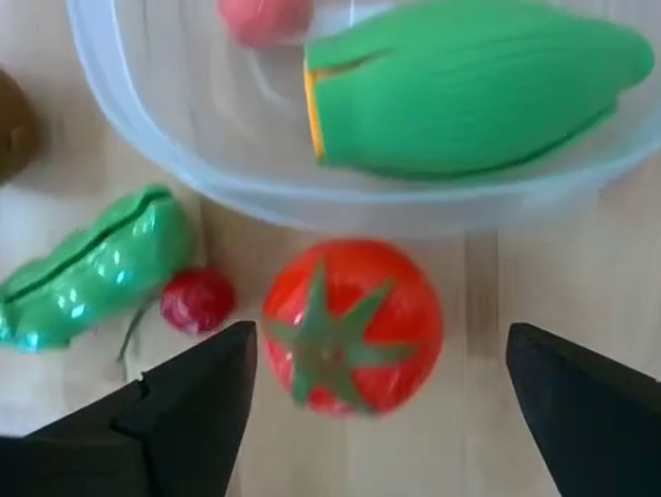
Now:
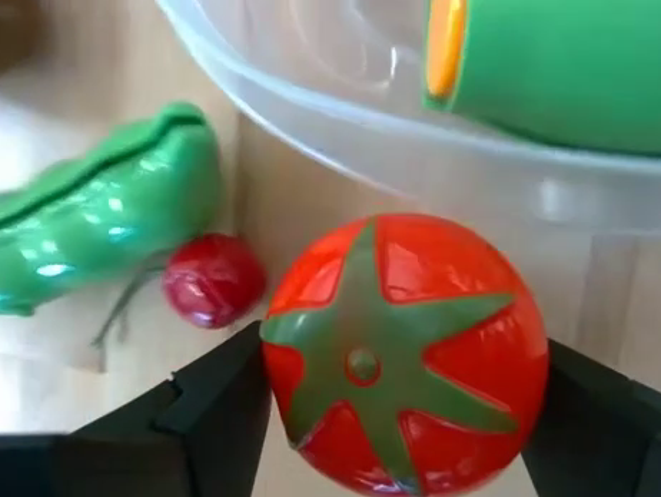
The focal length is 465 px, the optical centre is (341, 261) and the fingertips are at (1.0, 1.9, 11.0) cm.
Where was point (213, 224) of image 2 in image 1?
[189, 260]
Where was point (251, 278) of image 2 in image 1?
[223, 294]
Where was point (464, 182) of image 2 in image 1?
[359, 217]
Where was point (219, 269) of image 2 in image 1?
[199, 292]
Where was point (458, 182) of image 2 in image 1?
[356, 218]
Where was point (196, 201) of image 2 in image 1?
[174, 247]
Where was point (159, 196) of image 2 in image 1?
[148, 249]
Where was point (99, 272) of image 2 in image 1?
[112, 308]
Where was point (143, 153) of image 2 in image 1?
[133, 222]
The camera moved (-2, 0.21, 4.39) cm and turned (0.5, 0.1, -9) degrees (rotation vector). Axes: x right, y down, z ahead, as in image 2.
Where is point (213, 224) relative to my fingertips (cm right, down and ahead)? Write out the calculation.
In image 1: (189, 260)
Lens distortion: small
Without the rotation = (189, 260) rotated by (-0.5, -0.1, 9) degrees = (190, 240)
Disparity in x = 190 - 213 = -23 px
Pixels from centre = 190 - 341 = -151 px
Depth = (focal length * move right - pixels from centre * move ahead) / disparity = (465 * (-2) - (-151) * 4.39) / (-23) = (-930 - (-662.89)) / (-23) = -267.11 / (-23) = 11.6 cm
Right of the camera = (x - centre x) * depth / focal length = (213 - 341) * 11.6 / 465 = -3.2 cm
Down from the camera = (y - centre y) * depth / focal length = (224 - 261) * 11.6 / 465 = -0.9 cm
From the fingertips = (right, down, depth) - fingertips = (-3.2, -0.9, 11.6) - (1.0, 1.9, 11.0) = (-4.2, -2.8, 0.6) cm
Would closing now pinch that exact spot? no
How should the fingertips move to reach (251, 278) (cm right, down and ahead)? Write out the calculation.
In image 1: (223, 294)
Lens distortion: small
Without the rotation = (223, 294) rotated by (-0.5, -0.1, 9) degrees = (218, 279)
Disparity in x = 218 - 251 = -33 px
Pixels from centre = 218 - 341 = -123 px
Depth = (focal length * move right - pixels from centre * move ahead) / disparity = (465 * (-2) - (-123) * 4.39) / (-33) = (-930 - (-539.97)) / (-33) = -390.03 / (-33) = 11.8 cm
Right of the camera = (x - centre x) * depth / focal length = (251 - 341) * 11.8 / 465 = -2.3 cm
Down from the camera = (y - centre y) * depth / focal length = (278 - 261) * 11.8 / 465 = 0.4 cm
From the fingertips = (right, down, depth) - fingertips = (-2.3, 0.4, 11.8) - (1.0, 1.9, 11.0) = (-3.3, -1.5, 0.8) cm
Would closing now pinch that exact spot? maybe
